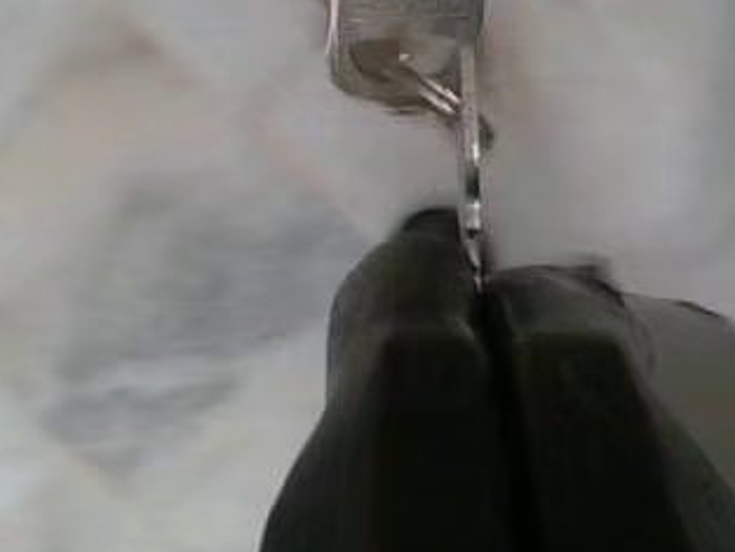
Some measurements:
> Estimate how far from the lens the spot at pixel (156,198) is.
~64.1 centimetres.
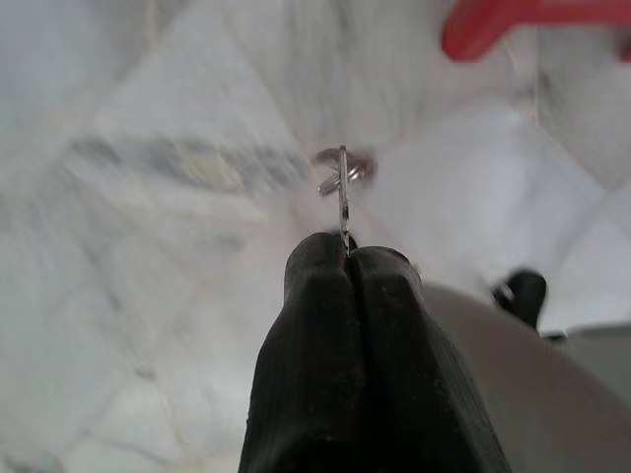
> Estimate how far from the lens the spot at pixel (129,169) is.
~64.8 centimetres.
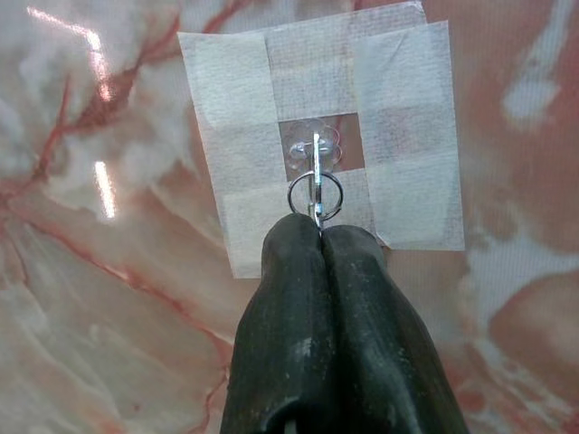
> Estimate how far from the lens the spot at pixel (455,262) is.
~14.7 centimetres.
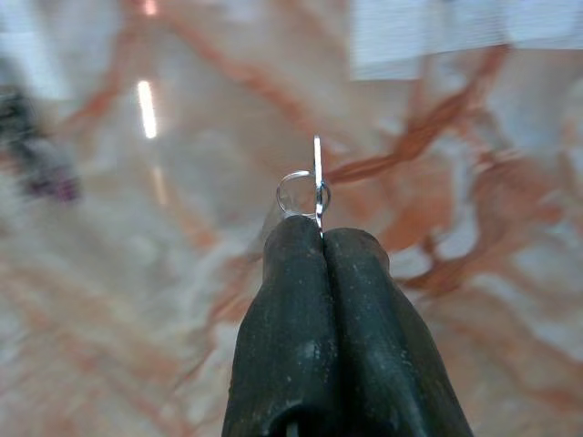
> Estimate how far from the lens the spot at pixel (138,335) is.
~37.2 centimetres.
